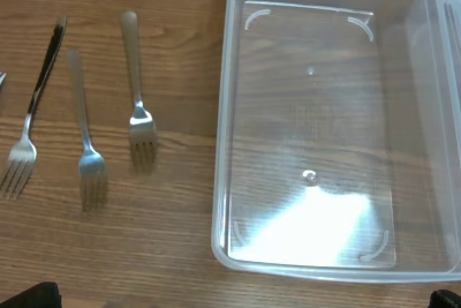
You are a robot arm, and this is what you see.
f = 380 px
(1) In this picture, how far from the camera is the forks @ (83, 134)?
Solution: 35.8 centimetres
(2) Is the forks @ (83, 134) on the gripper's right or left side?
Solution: Left
